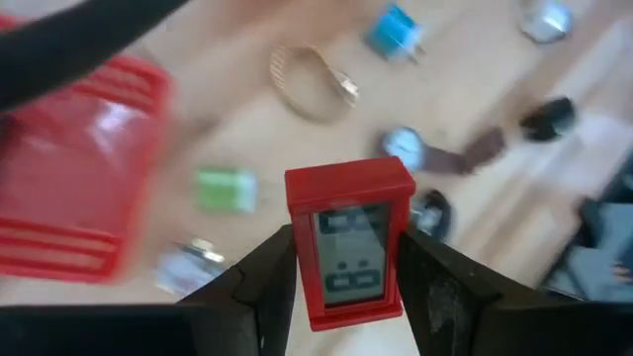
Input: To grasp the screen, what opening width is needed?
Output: Roughly 20 millimeters.
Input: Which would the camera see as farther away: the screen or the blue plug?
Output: The blue plug.
